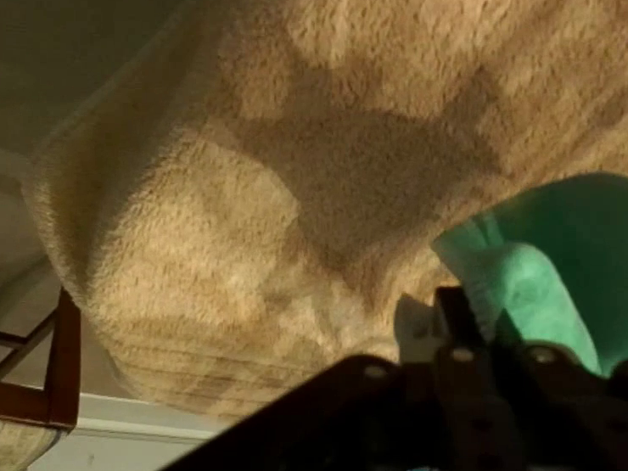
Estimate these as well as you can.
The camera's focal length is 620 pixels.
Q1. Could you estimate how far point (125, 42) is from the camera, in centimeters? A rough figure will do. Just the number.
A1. 109

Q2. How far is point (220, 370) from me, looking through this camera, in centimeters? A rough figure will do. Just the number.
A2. 39

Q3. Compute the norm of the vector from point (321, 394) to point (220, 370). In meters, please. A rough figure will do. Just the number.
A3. 0.29

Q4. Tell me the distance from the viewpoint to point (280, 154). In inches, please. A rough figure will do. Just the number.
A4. 11

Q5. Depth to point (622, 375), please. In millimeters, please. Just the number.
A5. 116

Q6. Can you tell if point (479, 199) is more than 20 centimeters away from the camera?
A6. Yes

